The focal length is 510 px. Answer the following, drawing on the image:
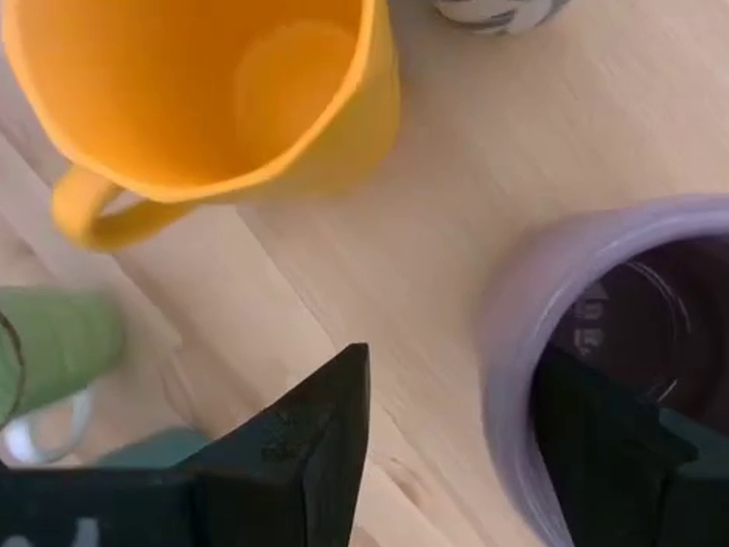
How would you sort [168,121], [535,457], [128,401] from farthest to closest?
[128,401]
[168,121]
[535,457]

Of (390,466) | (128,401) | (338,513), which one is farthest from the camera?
(128,401)

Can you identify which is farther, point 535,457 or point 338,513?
point 535,457

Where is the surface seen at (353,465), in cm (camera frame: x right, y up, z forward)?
(-0.2, -3.3, 8.6)

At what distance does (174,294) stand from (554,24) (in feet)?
1.044

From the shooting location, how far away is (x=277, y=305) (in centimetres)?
37.4

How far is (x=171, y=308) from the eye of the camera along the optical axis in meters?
0.394

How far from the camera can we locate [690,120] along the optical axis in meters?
0.181

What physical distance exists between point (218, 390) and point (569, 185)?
0.988 ft

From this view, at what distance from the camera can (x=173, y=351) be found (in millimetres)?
396

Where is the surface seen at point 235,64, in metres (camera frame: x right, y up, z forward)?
(-0.051, 0.084, 0.205)

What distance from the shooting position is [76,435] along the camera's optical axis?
1.190 feet

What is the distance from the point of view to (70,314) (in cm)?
34.8

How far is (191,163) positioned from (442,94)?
0.101 metres

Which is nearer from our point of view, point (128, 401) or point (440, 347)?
point (440, 347)

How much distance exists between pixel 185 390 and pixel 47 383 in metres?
0.099

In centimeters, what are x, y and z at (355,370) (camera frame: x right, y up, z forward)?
(-0.1, -1.7, 9.0)

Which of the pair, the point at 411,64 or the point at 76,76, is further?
the point at 411,64

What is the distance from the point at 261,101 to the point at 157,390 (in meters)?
0.277

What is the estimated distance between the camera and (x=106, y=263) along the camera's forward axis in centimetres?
40.5

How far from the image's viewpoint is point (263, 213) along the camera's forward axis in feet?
0.716

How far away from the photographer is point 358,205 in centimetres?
21.0

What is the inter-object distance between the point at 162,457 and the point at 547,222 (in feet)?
0.963
